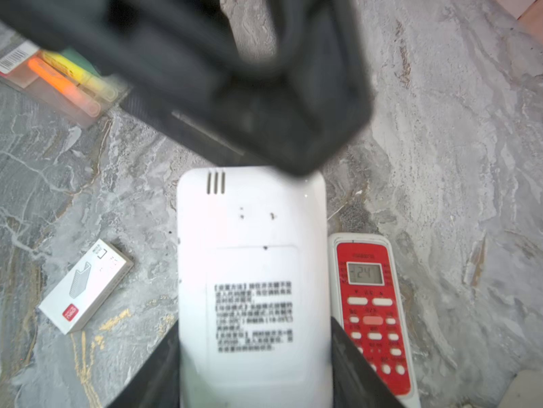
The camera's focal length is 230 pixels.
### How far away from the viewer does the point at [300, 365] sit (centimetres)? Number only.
7.5

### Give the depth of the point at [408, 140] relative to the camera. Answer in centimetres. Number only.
25.9

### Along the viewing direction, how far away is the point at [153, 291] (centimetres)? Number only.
17.7

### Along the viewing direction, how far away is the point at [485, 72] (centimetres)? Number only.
31.3

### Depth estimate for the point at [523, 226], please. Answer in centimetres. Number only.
23.7

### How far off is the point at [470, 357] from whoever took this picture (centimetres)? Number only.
19.0

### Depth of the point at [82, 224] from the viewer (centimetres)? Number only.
18.8

